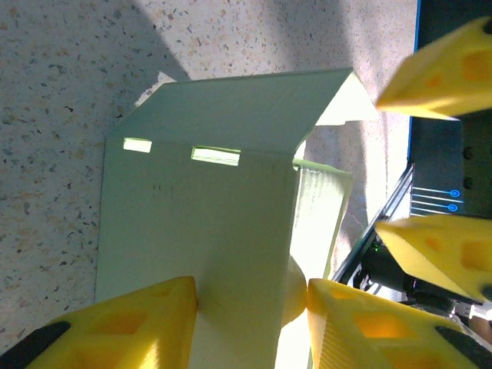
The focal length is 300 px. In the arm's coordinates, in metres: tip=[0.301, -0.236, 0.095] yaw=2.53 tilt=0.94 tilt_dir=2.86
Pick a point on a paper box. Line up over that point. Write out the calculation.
Paper box: at (209, 200)
Spot straight below the gripper: (250, 294)
Error right in the image ≈ -0.004 m
Error up in the image ≈ 0.029 m
Image right, in the arm's axes = (cos(yaw), sin(yaw)) = (cos(2.53), sin(2.53)) = (-0.819, 0.574)
Image up, in the arm's axes = (-sin(yaw), cos(yaw)) = (-0.574, -0.819)
Move = error right × image right + error up × image up = -0.004 × (-0.819, 0.574) + 0.029 × (-0.574, -0.819) = (-0.013, -0.026) m
Target = tip + move = (0.301, -0.236) + (-0.013, -0.026) = (0.288, -0.262) m
Distance to move = √((-0.013)² + (-0.026)²) = 0.029 m
Already lined up (within 0.02 m)? 0.029 ≥ 0.02, so no
